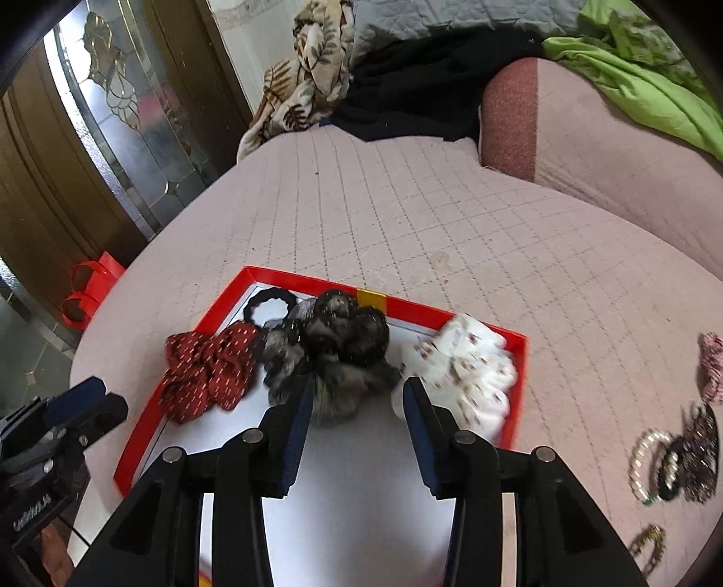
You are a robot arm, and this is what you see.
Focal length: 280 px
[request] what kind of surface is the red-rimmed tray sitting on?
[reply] It's on a pale pinkish padded surface with a quilted diamond pattern, like a bed or sofa.
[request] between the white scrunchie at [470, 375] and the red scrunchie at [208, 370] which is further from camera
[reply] The red scrunchie
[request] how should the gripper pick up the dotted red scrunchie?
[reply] pinch the fabric gently and lift
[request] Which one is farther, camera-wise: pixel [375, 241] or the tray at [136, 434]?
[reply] Pixel [375, 241]
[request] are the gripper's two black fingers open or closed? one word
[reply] open
